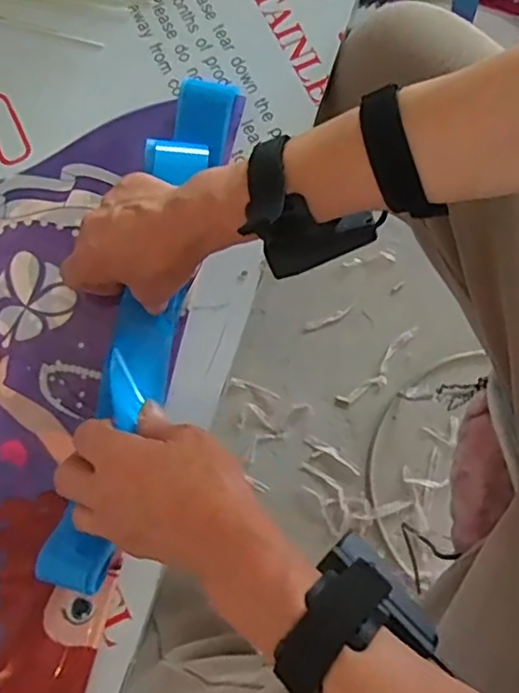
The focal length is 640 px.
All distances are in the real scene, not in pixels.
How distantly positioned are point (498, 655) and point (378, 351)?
22.47 inches

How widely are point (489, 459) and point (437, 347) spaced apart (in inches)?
17.91

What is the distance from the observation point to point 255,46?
20.08 inches

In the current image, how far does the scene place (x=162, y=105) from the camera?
19.95 inches

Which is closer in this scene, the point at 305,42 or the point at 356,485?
the point at 305,42

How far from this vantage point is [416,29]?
0.49 meters

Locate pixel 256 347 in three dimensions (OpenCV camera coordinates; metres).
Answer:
(-0.004, -0.001, 0.946)

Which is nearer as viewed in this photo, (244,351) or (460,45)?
(460,45)

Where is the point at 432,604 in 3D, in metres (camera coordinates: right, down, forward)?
(0.112, 0.164, 0.443)

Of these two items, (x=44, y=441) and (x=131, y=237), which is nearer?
(x=131, y=237)

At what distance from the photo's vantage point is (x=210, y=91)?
494 millimetres

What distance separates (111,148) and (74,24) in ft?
0.38

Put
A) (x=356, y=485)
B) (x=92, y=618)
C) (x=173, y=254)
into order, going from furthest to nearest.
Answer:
(x=356, y=485)
(x=92, y=618)
(x=173, y=254)

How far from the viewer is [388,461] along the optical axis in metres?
0.93

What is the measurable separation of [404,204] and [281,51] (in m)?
0.25

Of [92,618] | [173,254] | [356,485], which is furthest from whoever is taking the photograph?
[356,485]

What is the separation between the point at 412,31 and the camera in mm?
489

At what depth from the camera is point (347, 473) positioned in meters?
0.93

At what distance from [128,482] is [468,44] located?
1.319 feet

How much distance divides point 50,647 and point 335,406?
554 millimetres

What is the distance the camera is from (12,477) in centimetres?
48.6

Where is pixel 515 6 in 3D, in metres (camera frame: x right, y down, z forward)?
(0.228, -0.302, 0.538)

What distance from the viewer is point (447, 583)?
448 millimetres
